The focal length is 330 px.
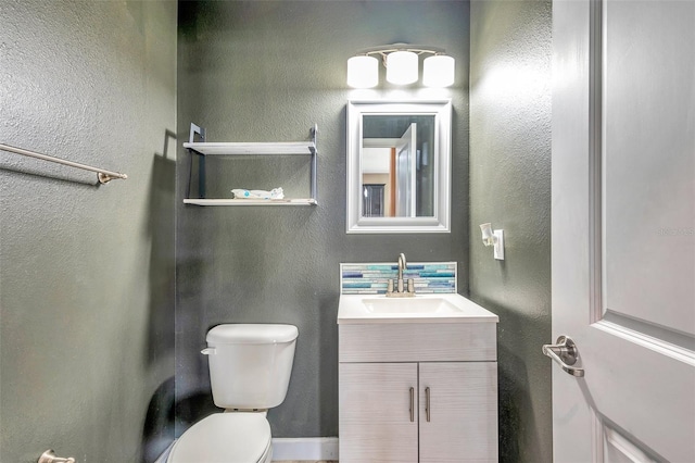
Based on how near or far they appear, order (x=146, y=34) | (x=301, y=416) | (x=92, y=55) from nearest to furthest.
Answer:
(x=92, y=55) < (x=146, y=34) < (x=301, y=416)

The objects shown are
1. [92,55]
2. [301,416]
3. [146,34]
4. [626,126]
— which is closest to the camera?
[626,126]

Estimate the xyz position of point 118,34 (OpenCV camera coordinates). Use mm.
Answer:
(-884, -762, 1282)

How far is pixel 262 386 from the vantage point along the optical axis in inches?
59.8

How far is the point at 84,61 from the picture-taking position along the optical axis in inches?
43.9

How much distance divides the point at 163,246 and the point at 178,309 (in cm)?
36

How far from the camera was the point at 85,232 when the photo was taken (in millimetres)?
1132

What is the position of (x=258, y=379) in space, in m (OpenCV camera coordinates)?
(-0.40, 0.68, 1.52)

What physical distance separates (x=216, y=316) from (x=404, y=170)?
4.14 feet

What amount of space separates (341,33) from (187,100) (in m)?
0.89

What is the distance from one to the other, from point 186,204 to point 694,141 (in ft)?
6.10

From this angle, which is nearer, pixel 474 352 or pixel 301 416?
pixel 474 352

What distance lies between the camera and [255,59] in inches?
69.1

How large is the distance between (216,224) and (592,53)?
1.64 m

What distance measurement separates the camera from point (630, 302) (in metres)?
0.55

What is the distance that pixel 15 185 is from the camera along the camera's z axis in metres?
0.90

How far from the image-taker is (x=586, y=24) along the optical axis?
633mm

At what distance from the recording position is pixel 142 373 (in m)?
1.47

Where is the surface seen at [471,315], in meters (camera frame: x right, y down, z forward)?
(0.49, 0.33, 1.30)

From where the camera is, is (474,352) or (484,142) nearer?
(474,352)

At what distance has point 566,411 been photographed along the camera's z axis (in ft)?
2.32

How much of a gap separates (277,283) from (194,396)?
735 mm

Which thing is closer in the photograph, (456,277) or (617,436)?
(617,436)
